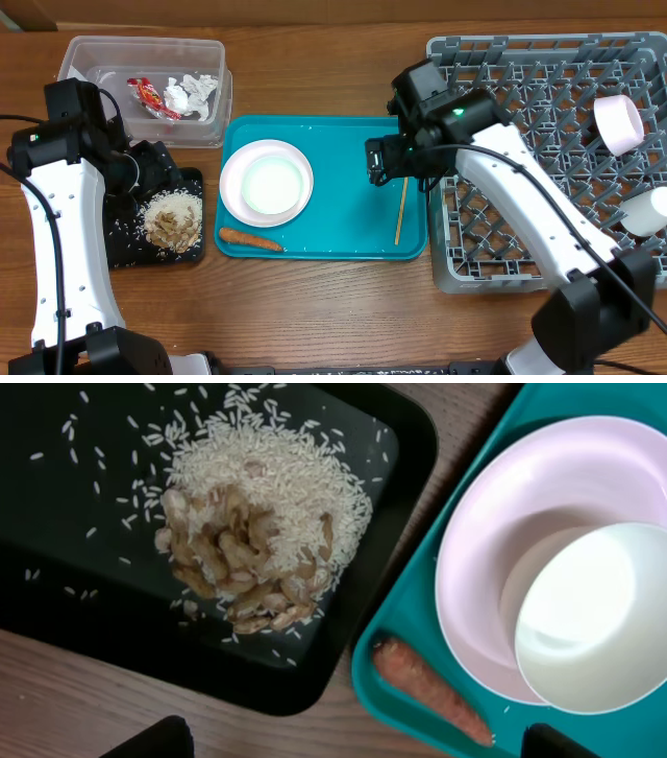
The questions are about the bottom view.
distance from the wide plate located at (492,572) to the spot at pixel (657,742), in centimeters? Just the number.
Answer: 21.8
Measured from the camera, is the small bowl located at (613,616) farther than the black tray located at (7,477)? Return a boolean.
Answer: true
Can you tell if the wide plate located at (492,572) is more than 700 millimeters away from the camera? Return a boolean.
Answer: false
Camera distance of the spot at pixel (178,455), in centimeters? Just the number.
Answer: 24.3
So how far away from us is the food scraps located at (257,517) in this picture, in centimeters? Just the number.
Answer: 23.9
